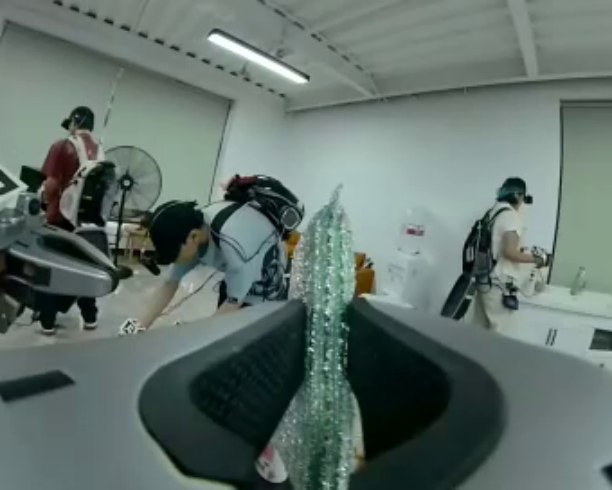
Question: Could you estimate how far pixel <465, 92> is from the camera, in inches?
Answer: Approximately 89.1 in.

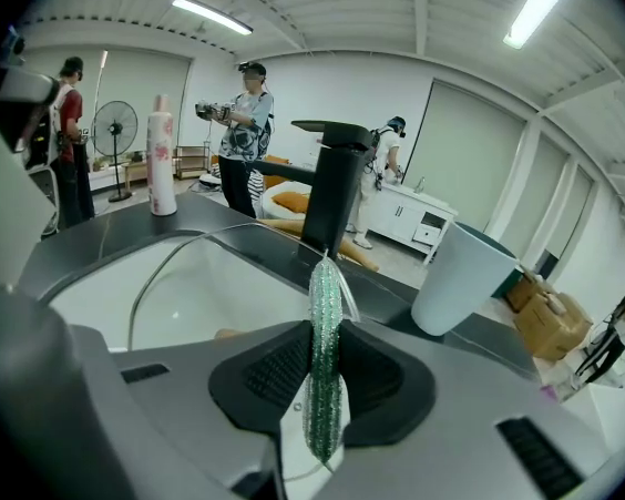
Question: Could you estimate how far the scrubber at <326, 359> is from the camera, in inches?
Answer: Approximately 3.7 in.

